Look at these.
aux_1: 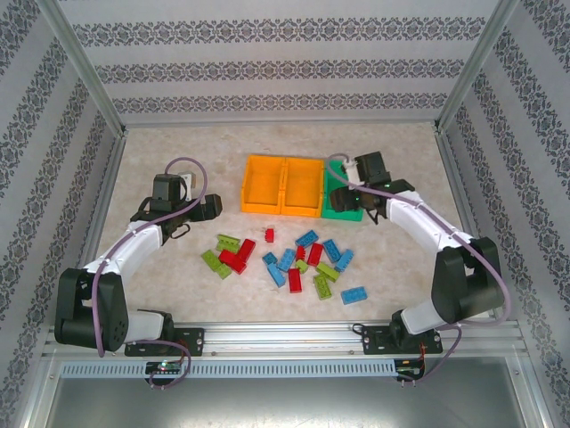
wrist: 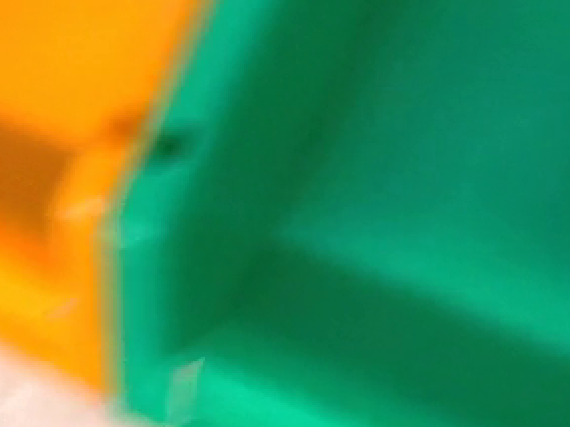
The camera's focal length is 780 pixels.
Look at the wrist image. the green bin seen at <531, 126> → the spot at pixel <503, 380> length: 66 millimetres
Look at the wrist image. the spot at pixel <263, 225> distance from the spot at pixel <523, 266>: 67 millimetres
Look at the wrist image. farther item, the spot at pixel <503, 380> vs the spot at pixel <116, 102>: The spot at pixel <116, 102>
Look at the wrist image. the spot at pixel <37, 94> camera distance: 227 millimetres
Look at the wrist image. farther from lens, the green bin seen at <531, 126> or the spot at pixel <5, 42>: The spot at pixel <5, 42>
